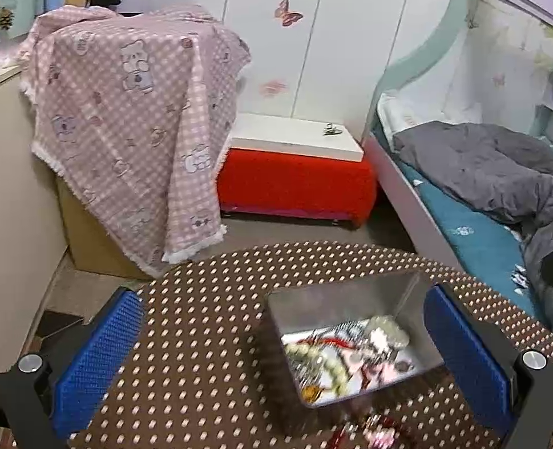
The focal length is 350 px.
Of pixel (25, 176) and pixel (316, 304), which is a longer way from the camera? Answer in a sentence. It would be pixel (25, 176).
Of pixel (59, 219) and pixel (6, 229), which is a longer way from the camera? Answer in a sentence. It would be pixel (59, 219).
Of pixel (365, 22) and pixel (166, 276), which is a longer way from the camera? Answer in a sentence. It would be pixel (365, 22).
What is the depth value of pixel (407, 223)? Tell me briefly. Looks like 1246 mm.
What is the Euclidean distance between pixel (365, 22) and pixel (166, 276)? Tell me briefly. roughly 1487 mm
